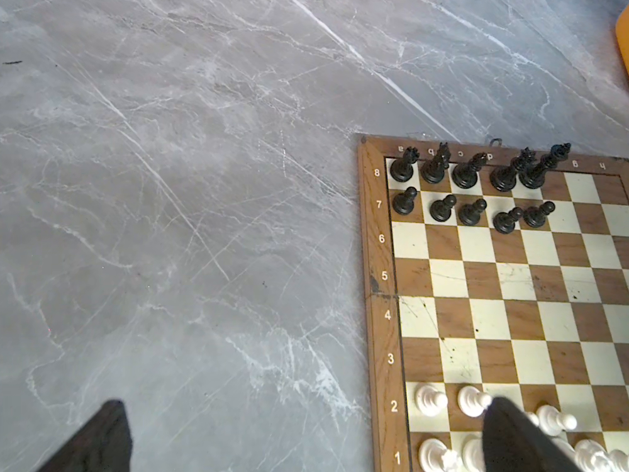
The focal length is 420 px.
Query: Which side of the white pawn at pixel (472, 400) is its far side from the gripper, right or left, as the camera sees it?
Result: Right.
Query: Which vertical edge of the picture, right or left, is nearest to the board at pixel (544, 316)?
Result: Right.
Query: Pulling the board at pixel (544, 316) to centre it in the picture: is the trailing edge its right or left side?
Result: Right.
